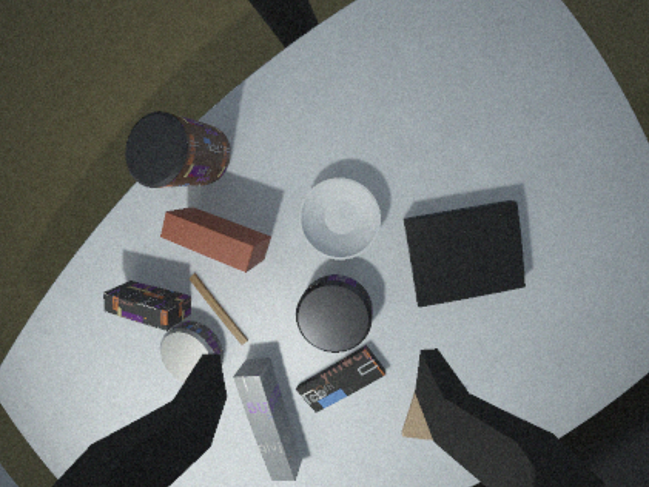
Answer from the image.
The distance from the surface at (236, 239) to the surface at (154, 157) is 115 mm.
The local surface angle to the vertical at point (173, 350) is 90°.
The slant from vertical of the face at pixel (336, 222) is 89°.
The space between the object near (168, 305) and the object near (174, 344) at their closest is 8 mm.
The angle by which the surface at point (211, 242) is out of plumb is 90°.
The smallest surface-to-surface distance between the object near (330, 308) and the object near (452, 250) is 51 mm.
